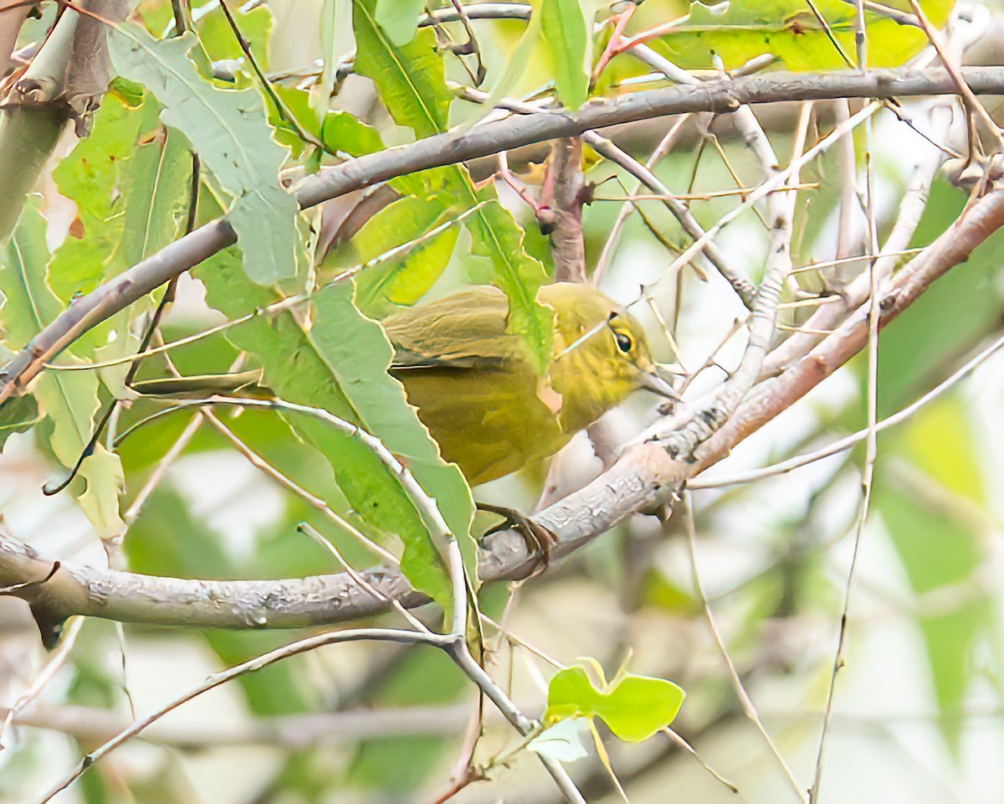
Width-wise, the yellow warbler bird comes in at 46 millimetres.
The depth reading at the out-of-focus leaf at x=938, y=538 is 528 millimetres.
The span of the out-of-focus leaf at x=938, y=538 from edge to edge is 28 millimetres.
